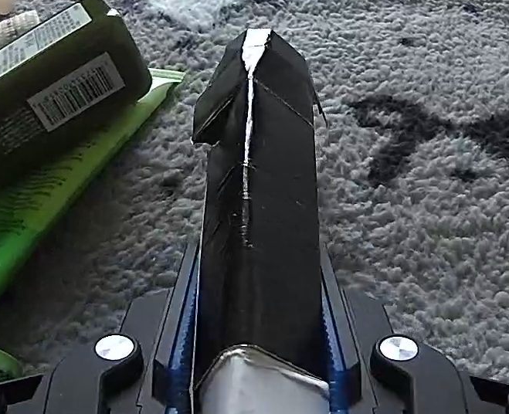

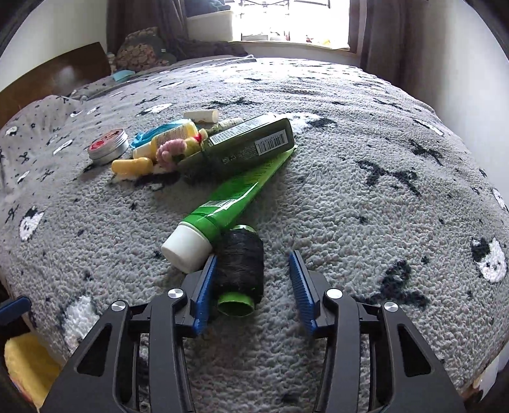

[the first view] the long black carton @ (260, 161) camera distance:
0.111 m
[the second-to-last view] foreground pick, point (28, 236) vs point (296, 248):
point (296, 248)
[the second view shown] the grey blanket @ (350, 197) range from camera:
0.155 m
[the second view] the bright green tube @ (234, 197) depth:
0.140 m
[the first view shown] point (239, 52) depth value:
0.133 m
